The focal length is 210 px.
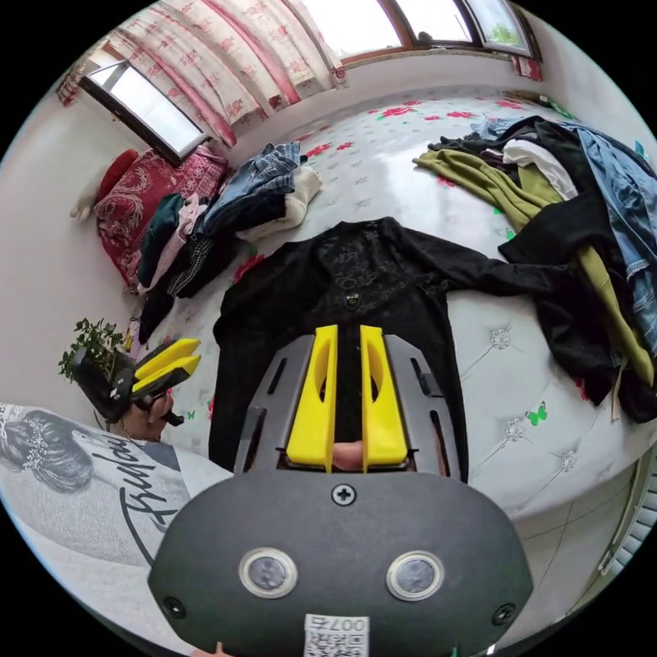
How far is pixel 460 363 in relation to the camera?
0.256 meters

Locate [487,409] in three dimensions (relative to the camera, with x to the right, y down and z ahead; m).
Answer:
(0.212, 0.106, 0.215)

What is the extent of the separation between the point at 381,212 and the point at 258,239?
1.328ft

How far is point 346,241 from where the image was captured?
1.441 feet

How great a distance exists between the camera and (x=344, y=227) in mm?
448

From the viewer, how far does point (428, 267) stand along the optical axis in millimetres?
315

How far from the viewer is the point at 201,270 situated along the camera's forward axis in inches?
24.44

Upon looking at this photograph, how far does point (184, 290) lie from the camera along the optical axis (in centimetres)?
65.9

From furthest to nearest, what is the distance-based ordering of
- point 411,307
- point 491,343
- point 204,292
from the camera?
point 204,292 → point 411,307 → point 491,343

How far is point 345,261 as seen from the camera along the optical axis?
0.417m

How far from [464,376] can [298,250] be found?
1.473 feet

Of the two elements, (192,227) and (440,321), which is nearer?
(440,321)

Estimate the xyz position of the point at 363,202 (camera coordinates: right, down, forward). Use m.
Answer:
(0.089, -0.325, 0.478)

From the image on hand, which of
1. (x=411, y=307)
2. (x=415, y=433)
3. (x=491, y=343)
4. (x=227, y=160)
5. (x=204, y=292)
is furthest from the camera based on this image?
(x=227, y=160)

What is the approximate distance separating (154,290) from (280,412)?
80.6 cm

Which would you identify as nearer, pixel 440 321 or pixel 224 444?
pixel 440 321

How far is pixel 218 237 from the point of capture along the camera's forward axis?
57.4 centimetres

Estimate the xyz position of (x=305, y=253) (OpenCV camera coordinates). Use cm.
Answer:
(-5.5, -18.1, 48.2)

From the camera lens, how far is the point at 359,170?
55.7 cm

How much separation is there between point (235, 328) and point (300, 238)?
29.0 centimetres

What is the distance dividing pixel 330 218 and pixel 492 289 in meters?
0.417

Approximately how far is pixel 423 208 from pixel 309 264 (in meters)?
0.288

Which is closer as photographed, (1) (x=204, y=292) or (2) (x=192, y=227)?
(2) (x=192, y=227)
